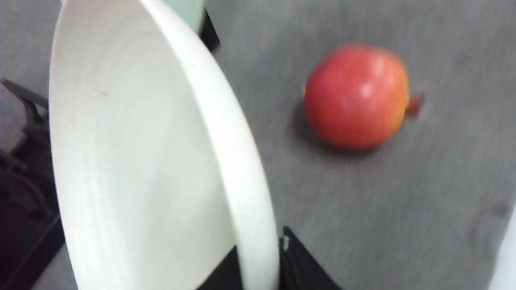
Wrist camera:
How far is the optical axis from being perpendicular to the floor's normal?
Roughly 56 degrees
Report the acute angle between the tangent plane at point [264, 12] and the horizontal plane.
Roughly 0 degrees
